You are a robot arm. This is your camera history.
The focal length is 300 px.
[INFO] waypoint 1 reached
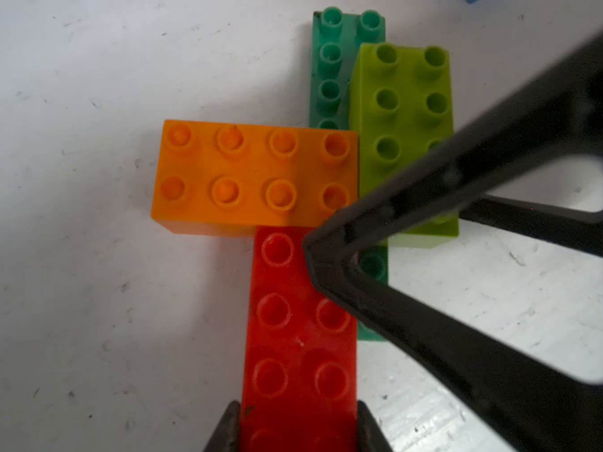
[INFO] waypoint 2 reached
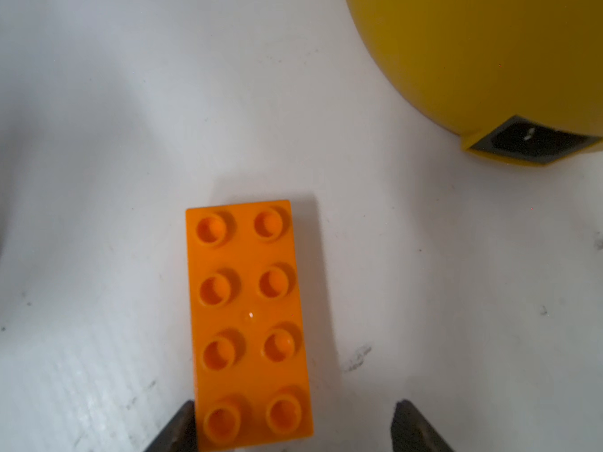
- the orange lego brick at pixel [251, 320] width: 3.1 centimetres
